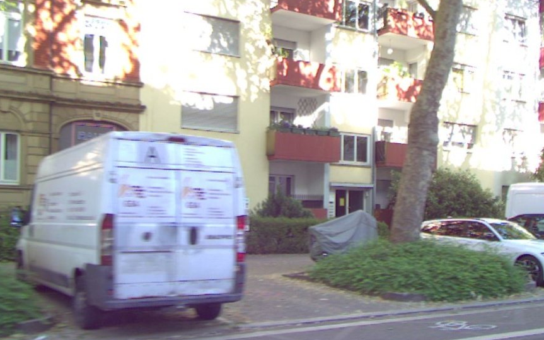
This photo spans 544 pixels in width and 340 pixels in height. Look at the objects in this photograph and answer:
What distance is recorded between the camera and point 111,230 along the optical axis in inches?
290

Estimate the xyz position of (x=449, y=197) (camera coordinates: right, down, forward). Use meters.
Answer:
(6.83, 1.03, 24.40)

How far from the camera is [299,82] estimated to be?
80.3 ft

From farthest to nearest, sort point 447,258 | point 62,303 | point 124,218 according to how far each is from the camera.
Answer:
point 447,258 > point 62,303 > point 124,218

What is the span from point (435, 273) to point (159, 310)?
17.6ft

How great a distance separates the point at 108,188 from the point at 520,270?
9079mm

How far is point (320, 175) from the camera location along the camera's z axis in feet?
85.1

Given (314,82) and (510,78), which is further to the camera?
(510,78)

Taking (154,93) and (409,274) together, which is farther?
(154,93)

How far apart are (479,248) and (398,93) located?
14.9 metres

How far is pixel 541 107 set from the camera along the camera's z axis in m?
33.4

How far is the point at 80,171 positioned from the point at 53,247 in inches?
59.7

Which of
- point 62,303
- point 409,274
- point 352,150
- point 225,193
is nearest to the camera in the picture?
point 225,193

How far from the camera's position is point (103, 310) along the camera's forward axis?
8.95 metres

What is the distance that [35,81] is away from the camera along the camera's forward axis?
19408 millimetres

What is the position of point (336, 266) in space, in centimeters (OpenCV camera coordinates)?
(134, 194, 1288)

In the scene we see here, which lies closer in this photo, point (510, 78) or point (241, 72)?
point (241, 72)

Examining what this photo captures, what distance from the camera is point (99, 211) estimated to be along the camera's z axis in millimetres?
7344

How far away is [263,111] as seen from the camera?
24.3 meters

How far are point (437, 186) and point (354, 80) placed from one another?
21.2ft

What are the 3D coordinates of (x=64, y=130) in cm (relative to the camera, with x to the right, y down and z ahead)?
(-689, -125, 2036)

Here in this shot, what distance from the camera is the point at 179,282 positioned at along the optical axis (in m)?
7.84

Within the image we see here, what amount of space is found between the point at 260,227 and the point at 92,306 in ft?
41.7
